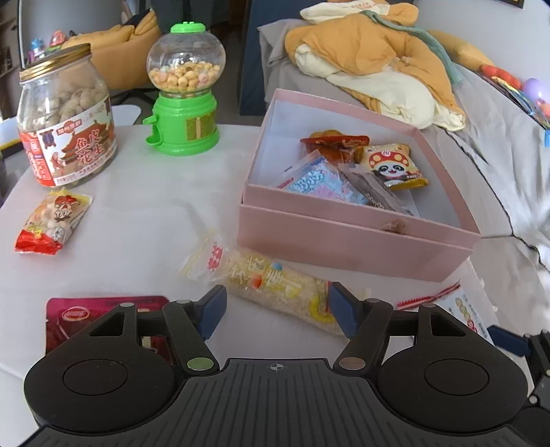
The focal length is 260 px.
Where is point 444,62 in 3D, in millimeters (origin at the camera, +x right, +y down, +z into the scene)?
(637, -620, 660)

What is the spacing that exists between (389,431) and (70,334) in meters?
0.171

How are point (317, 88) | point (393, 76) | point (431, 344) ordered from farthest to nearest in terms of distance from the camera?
point (317, 88) → point (393, 76) → point (431, 344)

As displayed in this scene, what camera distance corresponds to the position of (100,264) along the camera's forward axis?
0.164 metres

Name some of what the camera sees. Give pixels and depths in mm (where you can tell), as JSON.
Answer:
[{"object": "peanut jar", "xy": [65, 120]}, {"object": "white tablecloth", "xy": [144, 220], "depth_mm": 200}, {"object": "small red-and-white snack bag", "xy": [52, 224]}, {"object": "pink box", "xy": [354, 241], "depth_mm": 172}, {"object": "red pouch", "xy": [77, 322], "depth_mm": 118}]

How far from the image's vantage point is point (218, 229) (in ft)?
0.677

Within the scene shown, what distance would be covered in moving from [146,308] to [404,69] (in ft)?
2.915

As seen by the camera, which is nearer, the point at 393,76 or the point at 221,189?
the point at 221,189

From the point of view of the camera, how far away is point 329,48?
2.361 ft

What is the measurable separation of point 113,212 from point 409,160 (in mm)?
319

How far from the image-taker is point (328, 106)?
0.930 ft

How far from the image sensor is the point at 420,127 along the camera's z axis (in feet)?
2.008

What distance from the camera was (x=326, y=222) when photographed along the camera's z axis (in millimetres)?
162

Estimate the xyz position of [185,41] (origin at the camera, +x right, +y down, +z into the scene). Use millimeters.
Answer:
(-89, -183, 193)

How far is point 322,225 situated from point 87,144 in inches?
9.32

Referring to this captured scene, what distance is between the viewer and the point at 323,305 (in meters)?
0.158

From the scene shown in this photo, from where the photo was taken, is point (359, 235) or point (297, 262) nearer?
point (359, 235)

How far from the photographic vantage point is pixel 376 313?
0.282ft
